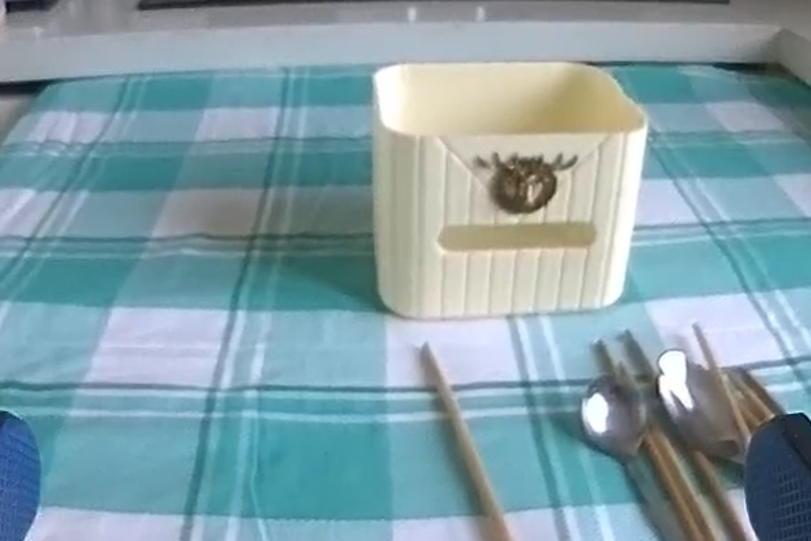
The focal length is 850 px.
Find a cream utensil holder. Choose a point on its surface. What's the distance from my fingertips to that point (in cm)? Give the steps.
Where the fingertips would meet: at (385, 399), depth ≈ 13.1 cm
Cream utensil holder: at (504, 171), depth ≈ 47.7 cm
Ahead = object depth - fingertip depth = 47.7 - 13.1 = 34.6 cm
Right of the fingertips ≈ 6.7 cm
Down from the fingertips ≈ -3.9 cm
Distance = √(ahead² + right² + down²) = √(34.6² + 6.7² + (-3.9)²) = 35.5 cm
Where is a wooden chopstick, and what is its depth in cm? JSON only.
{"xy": [466, 448], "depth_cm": 41.8}
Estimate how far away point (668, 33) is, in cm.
93.8
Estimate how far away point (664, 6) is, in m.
0.997
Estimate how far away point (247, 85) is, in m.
0.889
